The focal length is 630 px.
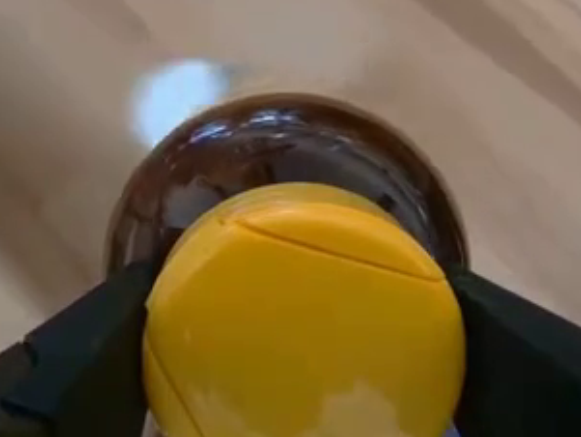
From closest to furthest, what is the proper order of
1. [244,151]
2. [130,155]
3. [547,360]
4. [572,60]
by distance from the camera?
1. [547,360]
2. [244,151]
3. [572,60]
4. [130,155]

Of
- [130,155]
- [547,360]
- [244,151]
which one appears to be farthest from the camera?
[130,155]

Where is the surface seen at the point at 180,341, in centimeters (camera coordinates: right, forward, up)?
(-1.5, 8.7, -1.7)

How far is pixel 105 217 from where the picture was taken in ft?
1.254

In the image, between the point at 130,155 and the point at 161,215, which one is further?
the point at 130,155

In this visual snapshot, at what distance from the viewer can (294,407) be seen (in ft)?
0.293

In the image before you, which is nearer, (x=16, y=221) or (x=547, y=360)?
(x=547, y=360)

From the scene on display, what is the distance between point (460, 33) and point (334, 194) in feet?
0.915

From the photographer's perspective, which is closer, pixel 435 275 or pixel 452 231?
pixel 435 275

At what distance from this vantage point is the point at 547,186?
351 millimetres

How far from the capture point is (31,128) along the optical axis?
0.378 m

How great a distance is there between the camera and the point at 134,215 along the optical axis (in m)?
0.115

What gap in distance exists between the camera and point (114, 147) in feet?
1.226

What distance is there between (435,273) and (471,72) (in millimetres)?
281

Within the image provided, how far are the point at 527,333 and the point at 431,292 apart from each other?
0.013 meters

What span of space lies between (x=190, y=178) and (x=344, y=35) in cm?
25.9

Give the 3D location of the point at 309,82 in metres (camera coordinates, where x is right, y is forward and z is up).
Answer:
(0.010, 0.354, 0.078)

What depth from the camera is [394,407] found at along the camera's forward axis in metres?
0.090

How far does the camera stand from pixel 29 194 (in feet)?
1.265

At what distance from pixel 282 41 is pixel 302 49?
0.47 inches

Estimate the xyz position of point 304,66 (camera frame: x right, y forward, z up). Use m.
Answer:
(0.007, 0.353, 0.087)

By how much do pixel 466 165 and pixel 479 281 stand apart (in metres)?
0.266

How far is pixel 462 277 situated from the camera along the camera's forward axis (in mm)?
99
